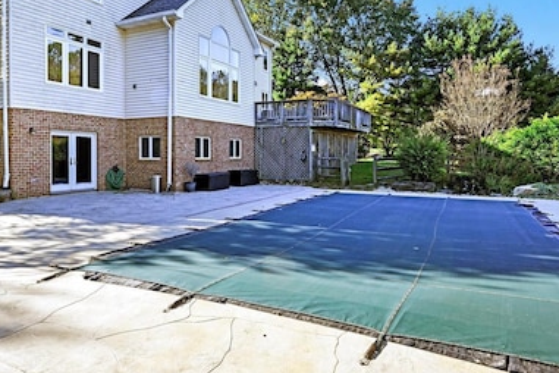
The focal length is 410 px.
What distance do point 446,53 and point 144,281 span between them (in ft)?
93.1

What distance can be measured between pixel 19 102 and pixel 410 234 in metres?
10.2

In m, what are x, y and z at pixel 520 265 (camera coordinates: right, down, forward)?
(2.96, 0.95, 5.39)

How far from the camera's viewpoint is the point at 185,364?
9.22ft

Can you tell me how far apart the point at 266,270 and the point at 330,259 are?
0.99 metres

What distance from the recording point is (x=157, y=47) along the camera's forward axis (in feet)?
43.8

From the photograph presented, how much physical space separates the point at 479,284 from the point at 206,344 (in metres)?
3.00

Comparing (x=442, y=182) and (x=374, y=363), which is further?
(x=442, y=182)

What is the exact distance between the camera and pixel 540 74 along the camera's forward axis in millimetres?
26249

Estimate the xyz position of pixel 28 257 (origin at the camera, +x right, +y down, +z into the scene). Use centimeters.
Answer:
(-332, 93, 538)

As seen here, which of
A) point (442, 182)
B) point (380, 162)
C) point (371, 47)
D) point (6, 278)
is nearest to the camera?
point (6, 278)

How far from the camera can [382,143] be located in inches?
1313

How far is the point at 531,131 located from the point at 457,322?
14.6m

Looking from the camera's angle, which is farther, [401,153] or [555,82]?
[555,82]

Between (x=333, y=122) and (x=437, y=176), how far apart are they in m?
4.73

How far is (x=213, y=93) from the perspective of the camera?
15.5 metres

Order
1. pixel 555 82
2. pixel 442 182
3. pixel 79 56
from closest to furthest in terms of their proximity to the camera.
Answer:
pixel 79 56
pixel 442 182
pixel 555 82

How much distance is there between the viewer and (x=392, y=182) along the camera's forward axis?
16.0 meters

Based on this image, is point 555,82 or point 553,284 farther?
point 555,82

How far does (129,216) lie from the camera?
28.4ft

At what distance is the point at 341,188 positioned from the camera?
15.5m

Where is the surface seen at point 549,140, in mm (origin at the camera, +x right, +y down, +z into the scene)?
(9668, -1720, 15367)

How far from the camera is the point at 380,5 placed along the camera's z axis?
3065 cm
